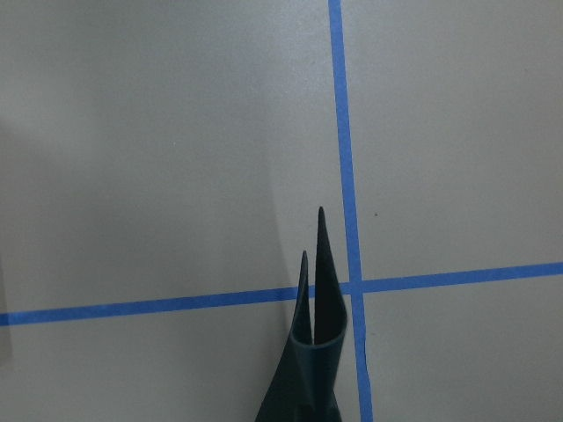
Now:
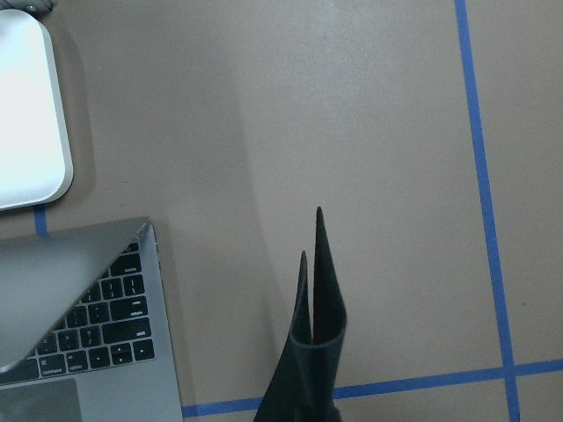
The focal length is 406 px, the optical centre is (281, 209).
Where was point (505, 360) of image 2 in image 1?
[352, 275]
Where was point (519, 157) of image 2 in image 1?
[379, 56]
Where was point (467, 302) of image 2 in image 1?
[314, 212]
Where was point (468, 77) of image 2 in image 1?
out of view
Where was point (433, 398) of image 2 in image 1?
[271, 313]
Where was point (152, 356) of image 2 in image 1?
out of view
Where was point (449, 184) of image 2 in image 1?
[300, 81]
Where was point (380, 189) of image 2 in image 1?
[224, 83]
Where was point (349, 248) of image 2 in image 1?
[186, 147]
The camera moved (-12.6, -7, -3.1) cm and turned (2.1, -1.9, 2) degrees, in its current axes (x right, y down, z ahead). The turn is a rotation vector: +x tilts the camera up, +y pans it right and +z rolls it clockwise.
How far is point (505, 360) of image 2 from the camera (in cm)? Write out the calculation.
Same point in image 1: (352, 275)
Lens distortion: small
Corrected for the turn = (352, 275) rotated by (-2.1, 1.9, -2) degrees = (369, 288)
Shift in x = 369 − 505 = -136 px
Pixels from centre = 369 − 281 = 88 px
Depth = (focal length × move right − pixels from centre × move ahead) ÷ shift = (406 × (-12.6) − 88 × (-3.1)) ÷ (-136) = (-5115.6 − (-272.8)) ÷ (-136) = -4842.8 ÷ (-136) = 35.6 cm
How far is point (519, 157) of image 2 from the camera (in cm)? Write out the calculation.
Same point in image 1: (379, 56)
Lens distortion: small
Corrected for the turn = (379, 56) rotated by (-2.1, 1.9, -2) degrees = (387, 68)
Shift in x = 387 − 519 = -132 px
Pixels from centre = 387 − 281 = 106 px
Depth = (focal length × move right − pixels from centre × move ahead) ÷ shift = (406 × (-12.6) − 106 × (-3.1)) ÷ (-132) = (-5115.6 − (-328.6)) ÷ (-132) = -4787 ÷ (-132) = 36.3 cm
